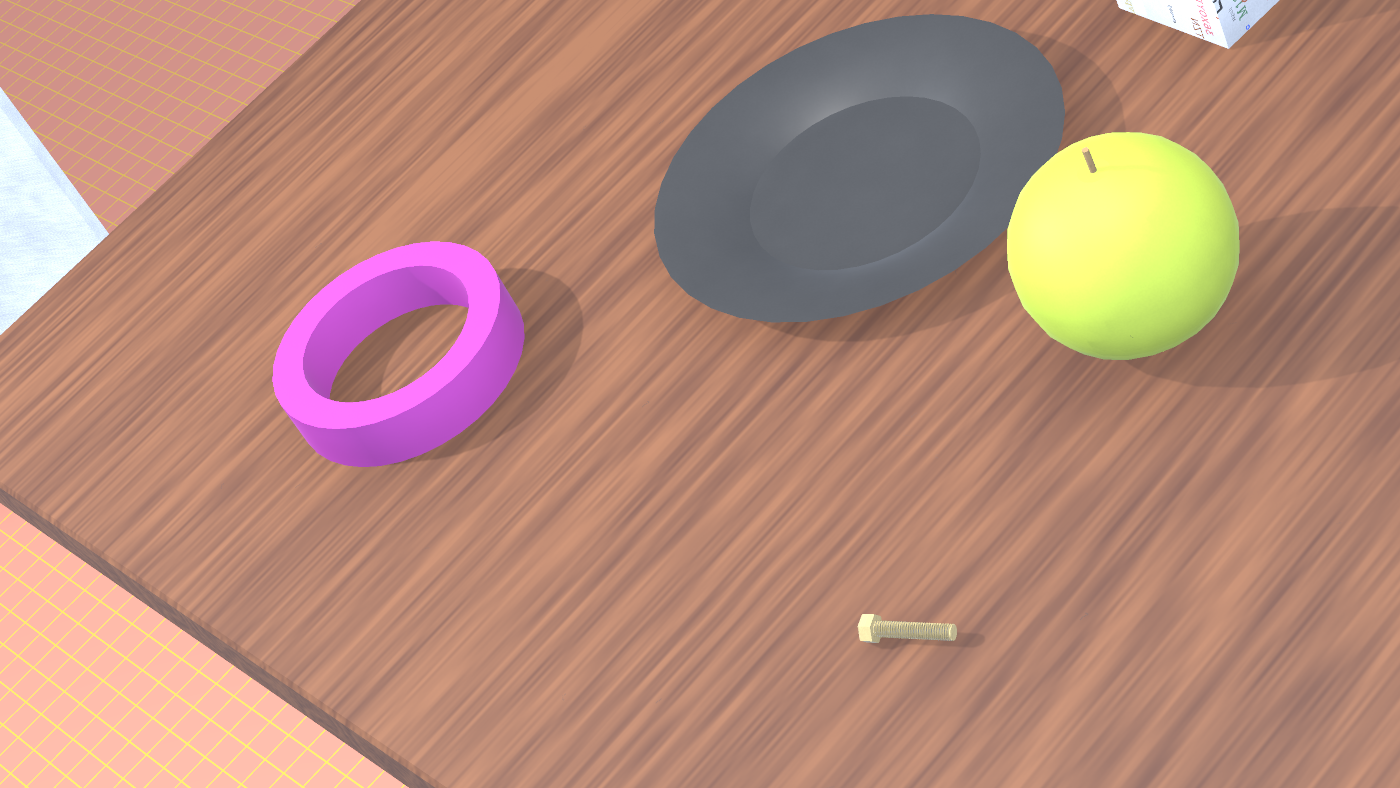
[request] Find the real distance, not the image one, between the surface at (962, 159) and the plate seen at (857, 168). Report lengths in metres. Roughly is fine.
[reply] approx. 0.05 m
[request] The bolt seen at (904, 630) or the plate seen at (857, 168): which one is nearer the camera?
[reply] the bolt
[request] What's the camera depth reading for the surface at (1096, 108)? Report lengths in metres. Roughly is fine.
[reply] approx. 1.09 m
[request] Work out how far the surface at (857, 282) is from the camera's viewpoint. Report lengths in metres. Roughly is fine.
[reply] approx. 1.05 m
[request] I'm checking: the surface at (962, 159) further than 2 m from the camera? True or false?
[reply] false
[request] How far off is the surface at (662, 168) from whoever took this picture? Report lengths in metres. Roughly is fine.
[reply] approx. 1.17 m
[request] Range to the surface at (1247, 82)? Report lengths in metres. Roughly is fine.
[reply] approx. 1.06 m
